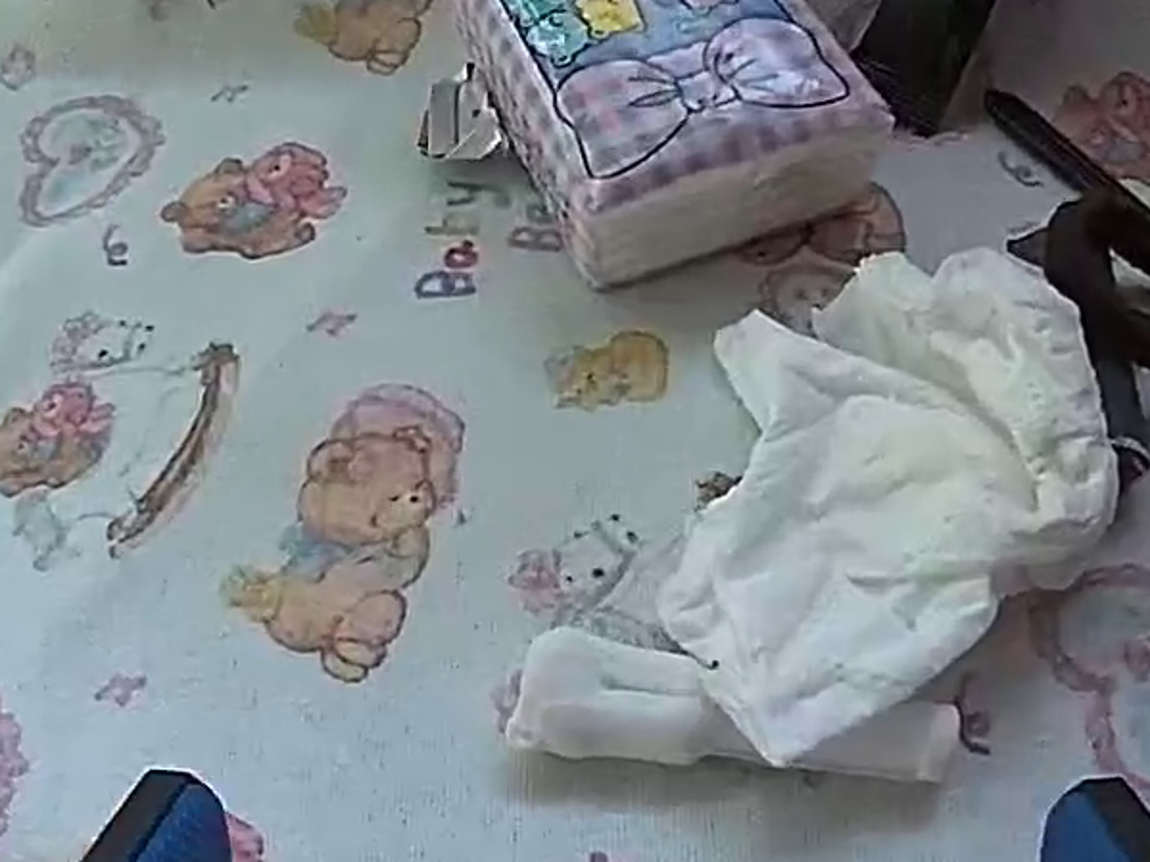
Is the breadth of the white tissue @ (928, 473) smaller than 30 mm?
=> no
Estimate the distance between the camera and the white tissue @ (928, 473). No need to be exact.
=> approx. 149 mm
